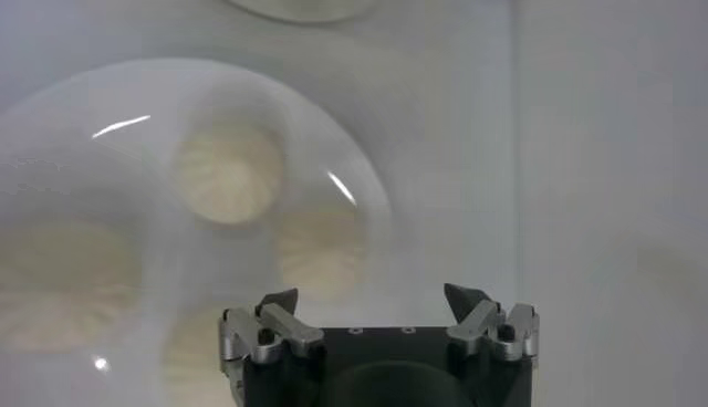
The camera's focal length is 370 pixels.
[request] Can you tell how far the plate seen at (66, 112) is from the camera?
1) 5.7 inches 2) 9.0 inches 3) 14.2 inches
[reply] 2
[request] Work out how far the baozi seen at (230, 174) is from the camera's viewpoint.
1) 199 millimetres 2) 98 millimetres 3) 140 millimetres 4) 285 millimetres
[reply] 4
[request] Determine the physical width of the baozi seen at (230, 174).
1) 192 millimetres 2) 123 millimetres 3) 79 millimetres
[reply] 3
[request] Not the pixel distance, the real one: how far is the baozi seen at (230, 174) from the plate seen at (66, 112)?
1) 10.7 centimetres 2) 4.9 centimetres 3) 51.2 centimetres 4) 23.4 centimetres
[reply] 1
